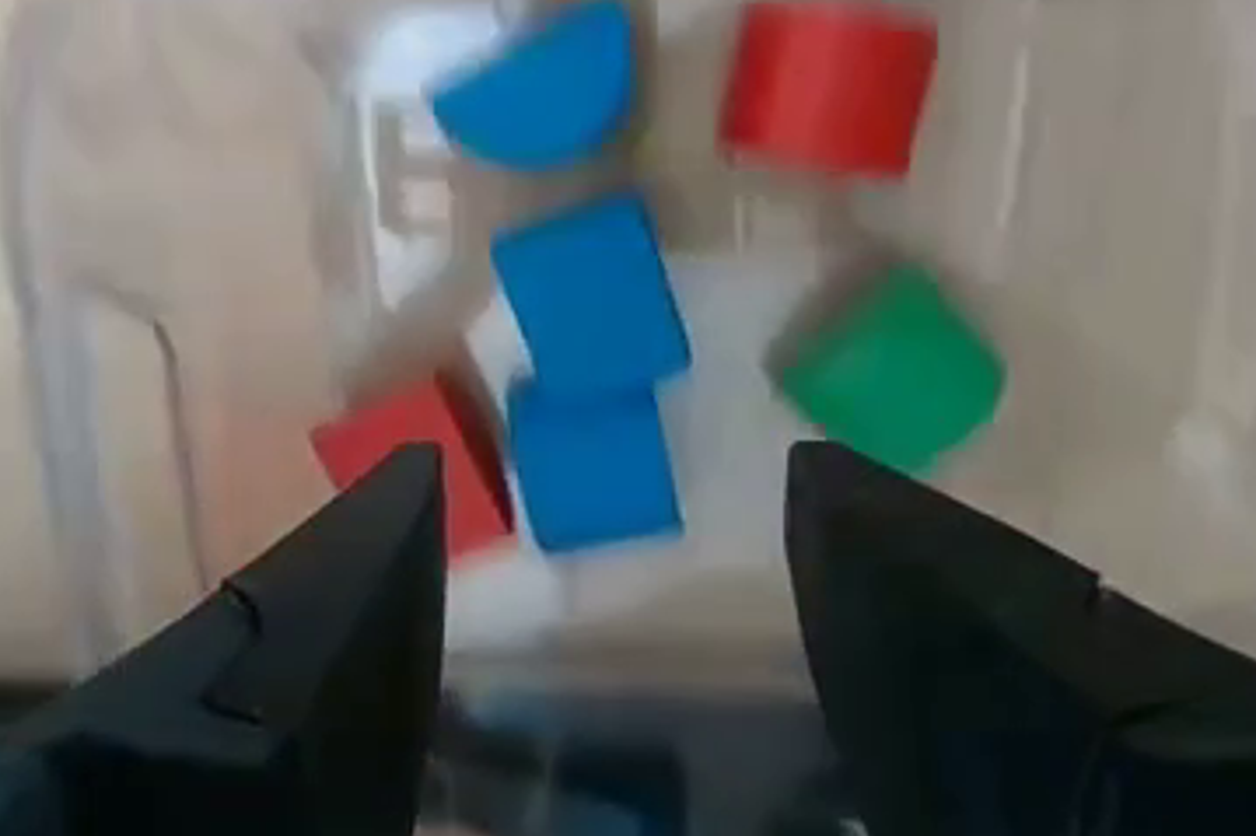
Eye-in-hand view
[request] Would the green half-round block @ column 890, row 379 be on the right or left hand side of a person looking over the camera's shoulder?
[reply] right
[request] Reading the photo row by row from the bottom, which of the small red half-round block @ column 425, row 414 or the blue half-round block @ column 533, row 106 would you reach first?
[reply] the small red half-round block
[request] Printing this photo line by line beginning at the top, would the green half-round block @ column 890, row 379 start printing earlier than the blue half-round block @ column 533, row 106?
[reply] no
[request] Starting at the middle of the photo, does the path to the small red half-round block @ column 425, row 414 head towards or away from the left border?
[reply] towards
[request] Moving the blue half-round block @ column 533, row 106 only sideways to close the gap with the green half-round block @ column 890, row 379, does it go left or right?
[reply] right
